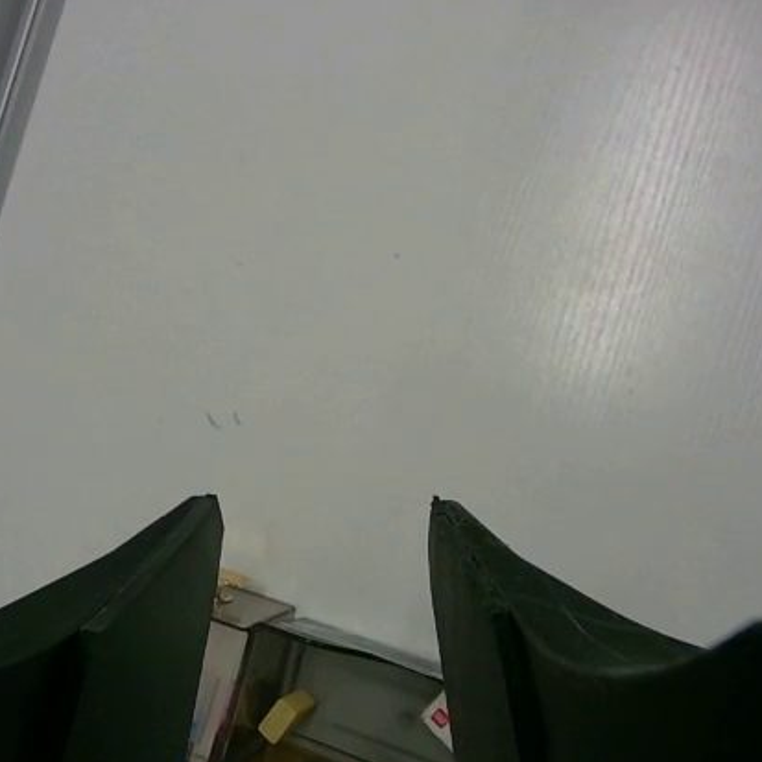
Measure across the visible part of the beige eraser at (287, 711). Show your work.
Actual size ~ 3.4 cm
Endpoints: (263, 736), (306, 693)
Size in pixels = sqrt((306 - 263)**2 + (736 - 693)**2) = 61 px
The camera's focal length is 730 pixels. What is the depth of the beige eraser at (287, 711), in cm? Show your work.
Depth = focal length * actual size / size in pixels = 730 * 3.4 / 61 = 40.7 cm
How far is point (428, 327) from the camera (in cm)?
41.3
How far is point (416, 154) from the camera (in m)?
0.42
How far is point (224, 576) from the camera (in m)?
0.43
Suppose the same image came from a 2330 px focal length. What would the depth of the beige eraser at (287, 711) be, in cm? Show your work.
Depth = focal length * actual size / size in pixels = 2330 * 3.4 / 61 = 129.9 cm
